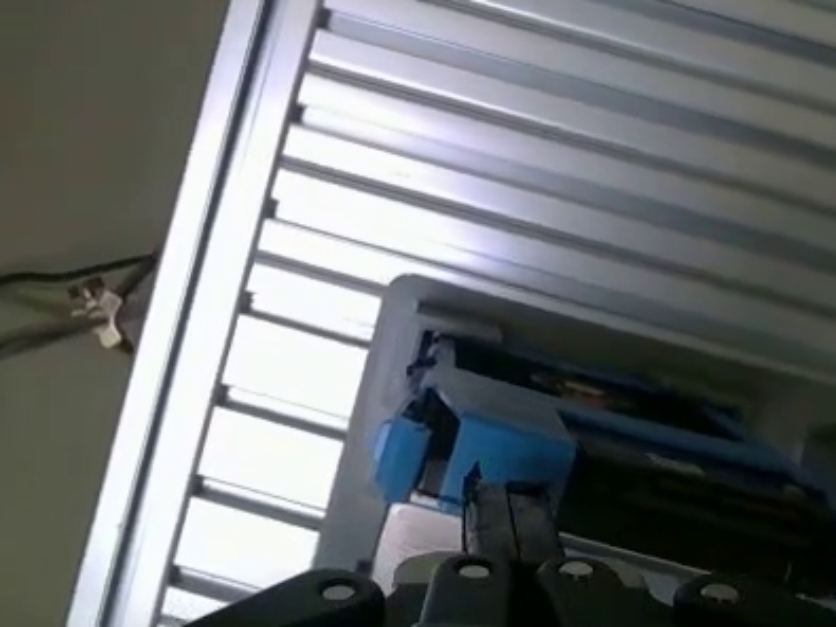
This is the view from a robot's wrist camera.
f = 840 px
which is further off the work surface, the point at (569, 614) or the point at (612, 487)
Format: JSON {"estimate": "point at (569, 614)"}
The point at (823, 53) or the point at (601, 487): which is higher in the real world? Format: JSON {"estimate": "point at (601, 487)"}
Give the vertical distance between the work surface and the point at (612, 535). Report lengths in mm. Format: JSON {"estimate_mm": 156}
